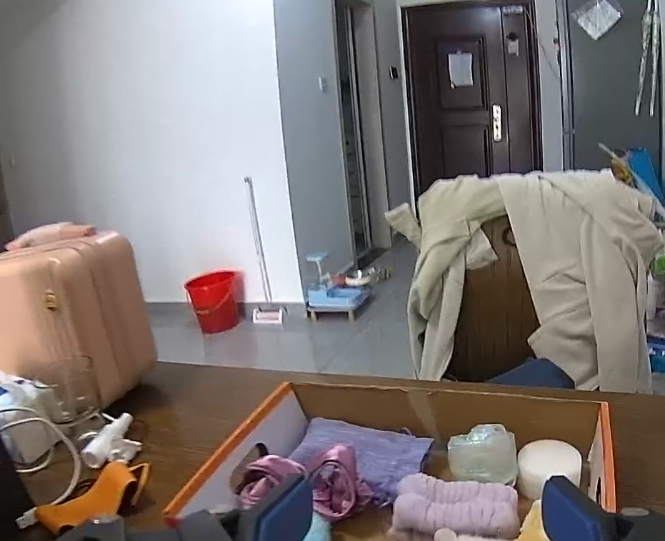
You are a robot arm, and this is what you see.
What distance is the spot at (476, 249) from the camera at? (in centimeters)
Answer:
108.4 centimeters from the camera.
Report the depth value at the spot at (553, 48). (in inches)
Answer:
Close to 155.7 inches.
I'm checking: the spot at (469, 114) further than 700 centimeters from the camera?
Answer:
no
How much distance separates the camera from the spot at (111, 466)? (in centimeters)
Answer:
Depth: 51.3 centimeters.
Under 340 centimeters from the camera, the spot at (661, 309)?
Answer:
yes
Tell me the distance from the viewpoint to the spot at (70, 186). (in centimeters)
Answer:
Roughly 356.7 centimeters from the viewpoint.
